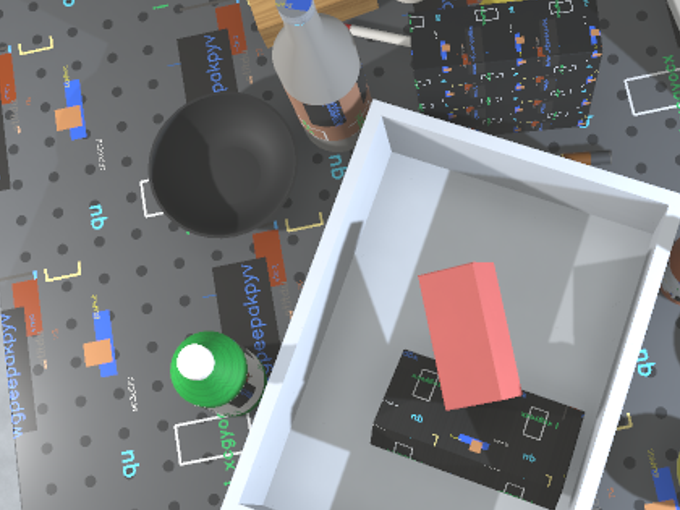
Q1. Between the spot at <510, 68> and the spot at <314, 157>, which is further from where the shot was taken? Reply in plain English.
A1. The spot at <314, 157> is the farther one.

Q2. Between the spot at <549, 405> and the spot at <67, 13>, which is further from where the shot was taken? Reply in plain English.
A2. The spot at <67, 13> is the farther one.

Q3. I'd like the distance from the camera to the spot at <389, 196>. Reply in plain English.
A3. It's roughly 4.1 ft from the lens.

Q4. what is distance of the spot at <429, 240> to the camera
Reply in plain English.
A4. Around 4.1 ft.

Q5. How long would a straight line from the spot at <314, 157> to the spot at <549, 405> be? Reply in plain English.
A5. About 1.1 ft, straight-line.

